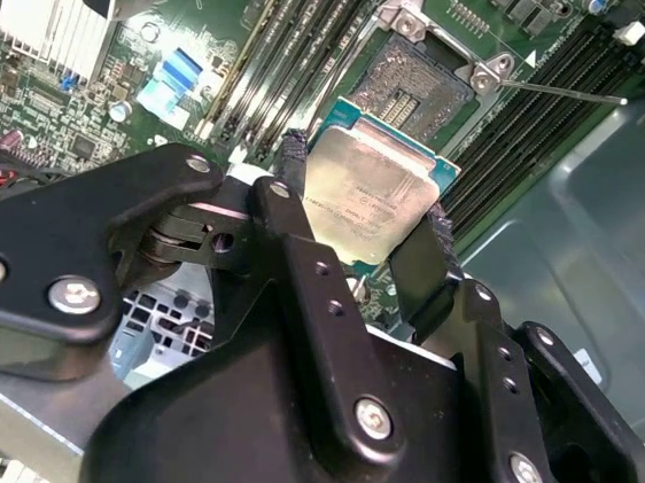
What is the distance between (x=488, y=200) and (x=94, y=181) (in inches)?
8.81

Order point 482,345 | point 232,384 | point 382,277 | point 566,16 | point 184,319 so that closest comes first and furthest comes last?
point 232,384 → point 482,345 → point 566,16 → point 382,277 → point 184,319

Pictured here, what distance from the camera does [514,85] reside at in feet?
0.711

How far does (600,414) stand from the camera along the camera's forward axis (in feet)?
0.306

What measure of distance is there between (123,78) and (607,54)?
0.235m

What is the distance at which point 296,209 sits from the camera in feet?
0.351

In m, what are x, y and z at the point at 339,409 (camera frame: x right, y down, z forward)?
(0.002, 0.022, 0.061)

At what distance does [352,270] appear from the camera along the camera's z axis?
0.167 m

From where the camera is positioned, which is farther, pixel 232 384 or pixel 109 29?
pixel 109 29

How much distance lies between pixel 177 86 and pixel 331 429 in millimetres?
207

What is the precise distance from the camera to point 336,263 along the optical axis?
9.0 cm

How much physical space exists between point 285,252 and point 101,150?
207mm

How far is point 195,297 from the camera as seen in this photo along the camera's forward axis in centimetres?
33.6

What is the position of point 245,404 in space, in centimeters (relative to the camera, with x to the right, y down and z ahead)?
(-1.1, 2.2, 6.2)

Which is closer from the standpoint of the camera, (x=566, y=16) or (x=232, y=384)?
(x=232, y=384)

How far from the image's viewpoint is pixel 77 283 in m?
0.063

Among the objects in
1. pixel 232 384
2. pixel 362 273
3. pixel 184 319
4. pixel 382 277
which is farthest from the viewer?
pixel 184 319

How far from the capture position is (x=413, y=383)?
8.3 cm

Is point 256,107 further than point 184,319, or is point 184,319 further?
point 184,319

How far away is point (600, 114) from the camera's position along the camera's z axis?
0.750 feet

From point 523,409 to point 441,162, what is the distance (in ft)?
0.274

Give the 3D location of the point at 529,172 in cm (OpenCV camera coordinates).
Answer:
(11.3, -3.7, 24.6)

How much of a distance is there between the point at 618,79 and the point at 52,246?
24.8 centimetres
